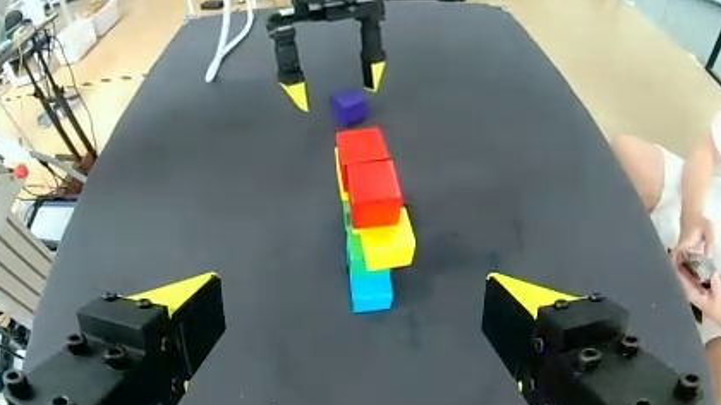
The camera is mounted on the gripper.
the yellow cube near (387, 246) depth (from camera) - 0.221 m
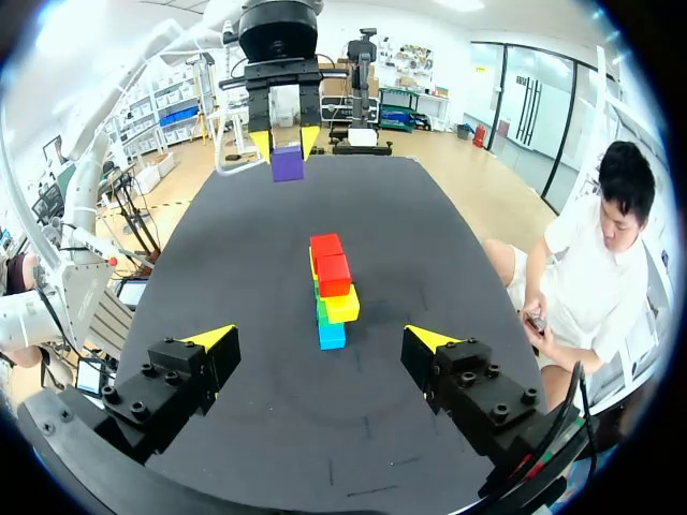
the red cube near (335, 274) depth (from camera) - 0.214 m
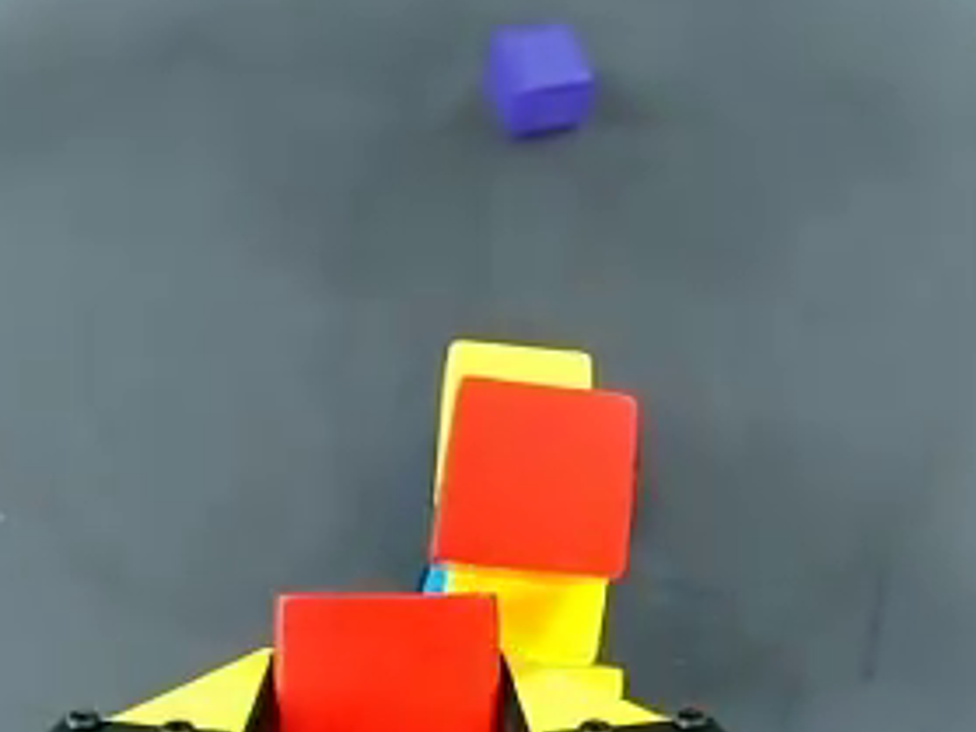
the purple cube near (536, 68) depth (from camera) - 0.246 m
